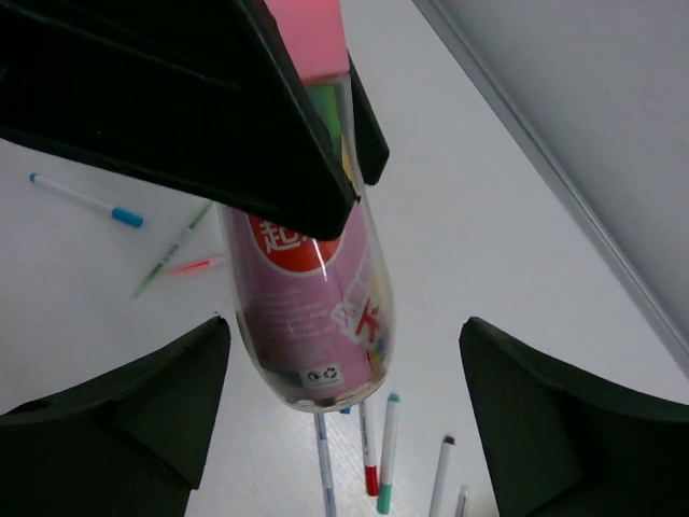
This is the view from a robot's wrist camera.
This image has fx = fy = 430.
Now find how far the point at (366,15) is from the point at (545,331). I need it in m.
=> Approximately 0.499 metres.
At what distance from the camera does the point at (277,40) appear in m?
=> Somewhere near 0.083 metres.
Measure the point at (265,459) to the point at (614,441), straight line. I need it in m.
=> roughly 0.435 metres
How distant is the point at (277,40) from the point at (481,182) in m?
=> Just about 0.532 metres.
Could you estimate how far the point at (265,459) is from the camera in m?
=> Depth: 0.438 metres.
